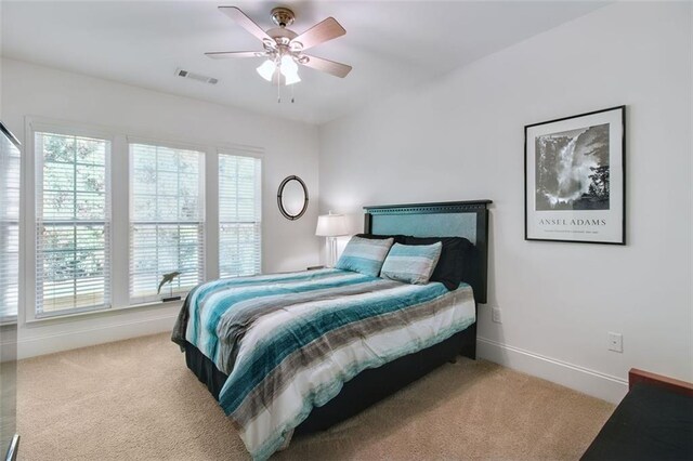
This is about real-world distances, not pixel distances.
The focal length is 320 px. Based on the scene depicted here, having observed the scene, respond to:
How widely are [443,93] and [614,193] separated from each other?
1770 millimetres

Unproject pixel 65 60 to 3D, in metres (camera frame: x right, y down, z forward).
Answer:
(-2.54, -1.54, 2.94)

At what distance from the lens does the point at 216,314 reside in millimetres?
2125

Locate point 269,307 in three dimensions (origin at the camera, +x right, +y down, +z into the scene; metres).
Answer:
(-0.47, 0.47, 1.99)

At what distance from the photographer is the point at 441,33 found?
2.53m

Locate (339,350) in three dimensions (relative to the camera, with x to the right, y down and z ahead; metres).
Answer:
(-0.04, 0.67, 1.83)

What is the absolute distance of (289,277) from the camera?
2961mm

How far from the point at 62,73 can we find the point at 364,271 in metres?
3.50

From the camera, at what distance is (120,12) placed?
2.29m

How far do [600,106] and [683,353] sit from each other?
5.45ft

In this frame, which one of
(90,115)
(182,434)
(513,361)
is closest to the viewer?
(182,434)

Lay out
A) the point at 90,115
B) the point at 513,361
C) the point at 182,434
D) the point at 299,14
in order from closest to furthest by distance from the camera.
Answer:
the point at 182,434, the point at 299,14, the point at 513,361, the point at 90,115

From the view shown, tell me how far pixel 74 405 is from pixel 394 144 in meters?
3.64

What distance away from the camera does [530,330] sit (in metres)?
2.66

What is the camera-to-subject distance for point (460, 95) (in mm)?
3119

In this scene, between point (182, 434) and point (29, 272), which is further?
point (29, 272)

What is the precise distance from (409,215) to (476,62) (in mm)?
1576

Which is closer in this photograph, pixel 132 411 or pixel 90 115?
pixel 132 411

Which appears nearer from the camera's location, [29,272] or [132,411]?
[132,411]

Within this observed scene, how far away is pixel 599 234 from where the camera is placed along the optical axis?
228 cm

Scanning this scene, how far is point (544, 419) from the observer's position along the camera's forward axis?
203 cm

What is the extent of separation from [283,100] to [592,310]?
3705 mm

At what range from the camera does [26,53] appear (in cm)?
283
